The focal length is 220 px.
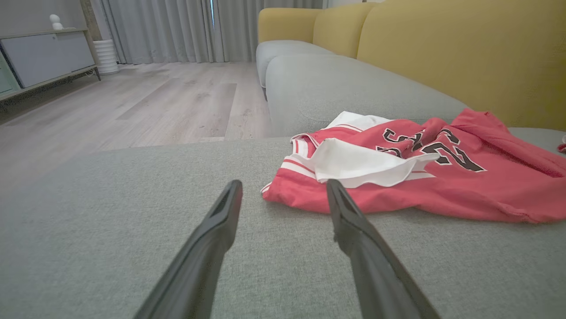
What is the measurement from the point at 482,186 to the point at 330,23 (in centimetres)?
208.7

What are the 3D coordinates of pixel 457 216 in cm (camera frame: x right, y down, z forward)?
(16.0, 4.3, 19.4)

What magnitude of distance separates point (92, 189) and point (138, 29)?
359.4 centimetres

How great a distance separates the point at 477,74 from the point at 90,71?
11.033ft

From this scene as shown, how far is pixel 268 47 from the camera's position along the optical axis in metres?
1.857

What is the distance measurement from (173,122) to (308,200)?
4.463ft

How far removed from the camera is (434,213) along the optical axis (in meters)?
0.203

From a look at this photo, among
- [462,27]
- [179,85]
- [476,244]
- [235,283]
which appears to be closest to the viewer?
[235,283]

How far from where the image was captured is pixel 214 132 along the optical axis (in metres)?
1.209

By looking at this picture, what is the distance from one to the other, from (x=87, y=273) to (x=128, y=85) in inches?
96.42

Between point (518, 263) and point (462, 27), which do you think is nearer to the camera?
point (518, 263)

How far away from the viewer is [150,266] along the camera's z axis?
163 mm

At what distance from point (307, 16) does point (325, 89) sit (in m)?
2.120

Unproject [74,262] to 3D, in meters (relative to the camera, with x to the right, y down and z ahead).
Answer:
(-0.170, 0.075, 0.166)

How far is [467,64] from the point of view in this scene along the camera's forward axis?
68.8 cm

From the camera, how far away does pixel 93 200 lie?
227 mm

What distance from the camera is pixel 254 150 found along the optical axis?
322 mm

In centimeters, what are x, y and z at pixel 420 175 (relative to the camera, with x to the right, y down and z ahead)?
(13.7, 0.6, 21.4)

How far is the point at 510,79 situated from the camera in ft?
1.865

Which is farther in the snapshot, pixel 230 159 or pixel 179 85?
pixel 179 85

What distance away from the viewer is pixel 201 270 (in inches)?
2.54

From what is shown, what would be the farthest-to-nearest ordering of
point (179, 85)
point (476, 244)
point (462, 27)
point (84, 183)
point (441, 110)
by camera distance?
point (179, 85) > point (462, 27) > point (441, 110) > point (84, 183) > point (476, 244)

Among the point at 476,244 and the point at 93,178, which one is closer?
the point at 476,244
